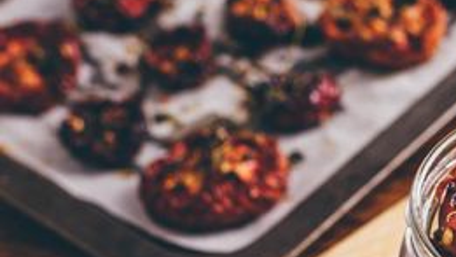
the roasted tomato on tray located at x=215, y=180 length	4.9 cm.
